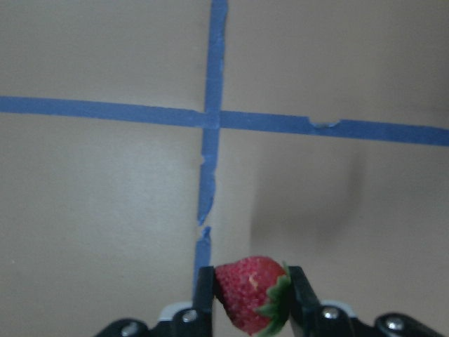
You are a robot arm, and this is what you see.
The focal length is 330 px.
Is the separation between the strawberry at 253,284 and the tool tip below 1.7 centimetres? Nope
